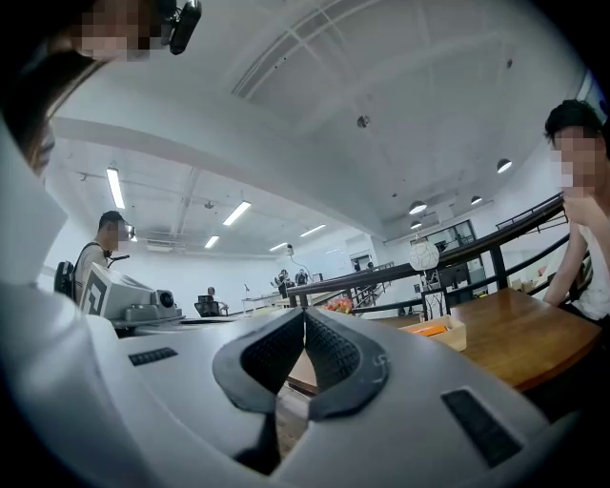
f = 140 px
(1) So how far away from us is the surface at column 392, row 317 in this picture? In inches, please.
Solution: 27.1 inches
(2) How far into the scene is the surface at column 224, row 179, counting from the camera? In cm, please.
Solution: 290.3 centimetres
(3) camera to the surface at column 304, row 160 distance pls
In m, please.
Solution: 2.267 metres
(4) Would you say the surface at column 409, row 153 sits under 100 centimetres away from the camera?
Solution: no
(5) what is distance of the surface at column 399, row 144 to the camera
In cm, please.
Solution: 255.3 centimetres
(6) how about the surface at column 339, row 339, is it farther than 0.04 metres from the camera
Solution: yes
